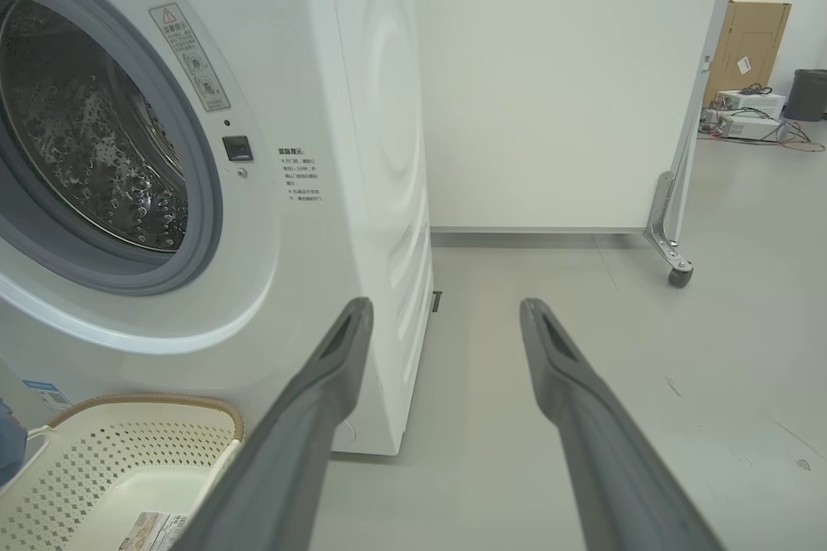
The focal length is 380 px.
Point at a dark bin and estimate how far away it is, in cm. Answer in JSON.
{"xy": [815, 81], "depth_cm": 206.7}
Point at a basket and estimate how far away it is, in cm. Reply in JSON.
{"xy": [137, 450], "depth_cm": 57.3}
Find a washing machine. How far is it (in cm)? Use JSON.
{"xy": [259, 186], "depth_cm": 34.2}
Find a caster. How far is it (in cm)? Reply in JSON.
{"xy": [678, 278], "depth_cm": 89.2}
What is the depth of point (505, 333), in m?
0.821
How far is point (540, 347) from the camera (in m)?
0.096
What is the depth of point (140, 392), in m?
0.527
